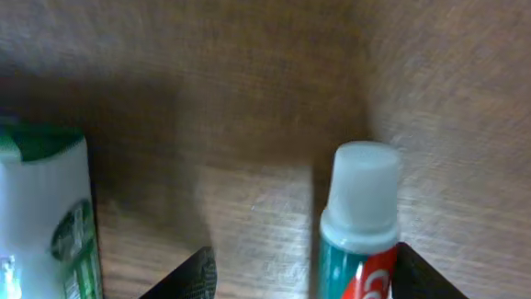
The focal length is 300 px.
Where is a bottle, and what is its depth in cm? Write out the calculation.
Location: (358, 219)
Opposite edges: (320, 229), (397, 233)
Size in the image = √((397 - 320)² + (233 - 229)²) = 77 px
Physical size ≈ 2.1 cm
Depth = focal length × physical size / size in the image = 300 × 2.1 / 77 = 8.2 cm
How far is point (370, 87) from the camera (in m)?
0.08
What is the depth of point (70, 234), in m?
0.08
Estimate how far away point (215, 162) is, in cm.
9.0
